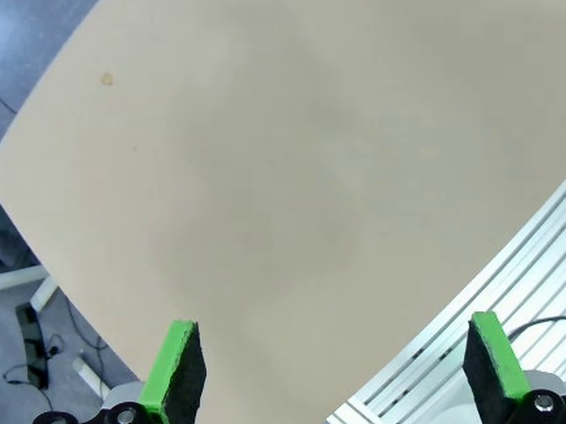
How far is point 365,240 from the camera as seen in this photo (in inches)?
20.37

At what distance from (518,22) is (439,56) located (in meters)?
0.105

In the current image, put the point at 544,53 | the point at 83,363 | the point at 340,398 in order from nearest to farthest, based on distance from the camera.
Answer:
the point at 544,53 < the point at 340,398 < the point at 83,363

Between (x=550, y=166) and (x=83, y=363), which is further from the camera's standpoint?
(x=83, y=363)

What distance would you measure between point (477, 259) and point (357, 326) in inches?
6.08

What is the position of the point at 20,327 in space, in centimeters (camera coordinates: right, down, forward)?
(-106.7, 46.4, 167.8)

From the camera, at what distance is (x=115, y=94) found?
582mm

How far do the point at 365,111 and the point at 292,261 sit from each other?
0.186 meters

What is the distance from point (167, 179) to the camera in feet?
1.866

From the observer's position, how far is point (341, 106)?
517 mm

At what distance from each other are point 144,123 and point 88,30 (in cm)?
17.2

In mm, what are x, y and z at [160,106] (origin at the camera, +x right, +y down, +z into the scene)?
(-154, -129, 568)

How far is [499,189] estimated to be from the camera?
0.480 m

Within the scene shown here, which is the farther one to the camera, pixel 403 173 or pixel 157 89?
pixel 157 89

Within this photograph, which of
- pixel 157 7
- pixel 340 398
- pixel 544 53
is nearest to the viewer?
pixel 544 53

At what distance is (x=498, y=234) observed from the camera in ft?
1.583

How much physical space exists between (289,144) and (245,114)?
6.4 centimetres

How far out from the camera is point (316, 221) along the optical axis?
52.9 cm

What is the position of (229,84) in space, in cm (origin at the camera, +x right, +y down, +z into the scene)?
(-6.5, -14.9, 54.6)

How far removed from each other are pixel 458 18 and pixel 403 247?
268 millimetres

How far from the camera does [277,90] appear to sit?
1.747 feet

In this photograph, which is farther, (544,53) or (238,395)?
(238,395)

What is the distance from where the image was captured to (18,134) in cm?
62.5
